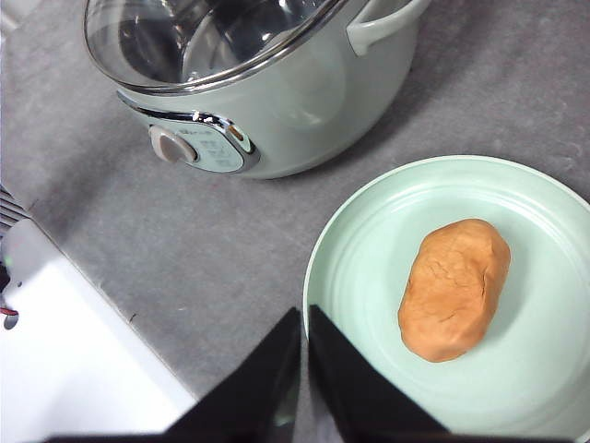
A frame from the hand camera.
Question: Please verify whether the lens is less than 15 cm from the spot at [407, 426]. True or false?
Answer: true

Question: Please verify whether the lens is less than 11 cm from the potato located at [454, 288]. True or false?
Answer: false

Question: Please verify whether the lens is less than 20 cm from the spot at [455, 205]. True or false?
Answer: false

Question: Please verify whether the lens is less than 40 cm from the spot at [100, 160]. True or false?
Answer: false

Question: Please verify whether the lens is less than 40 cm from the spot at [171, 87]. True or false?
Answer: true

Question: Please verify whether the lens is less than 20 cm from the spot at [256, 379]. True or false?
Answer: true

